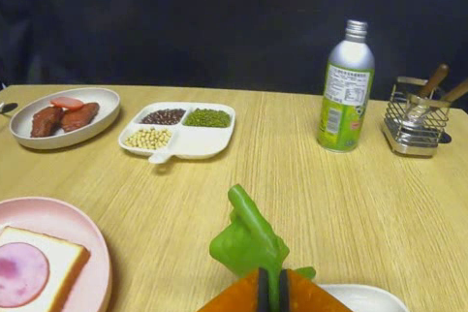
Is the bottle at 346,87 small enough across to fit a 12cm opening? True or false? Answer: True.
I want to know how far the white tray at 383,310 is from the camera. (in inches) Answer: 8.2in.
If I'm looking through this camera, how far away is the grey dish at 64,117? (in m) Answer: 0.471m.
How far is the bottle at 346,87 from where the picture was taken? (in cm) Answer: 41.5cm.
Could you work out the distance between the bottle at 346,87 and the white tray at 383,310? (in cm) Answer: 31.5cm.
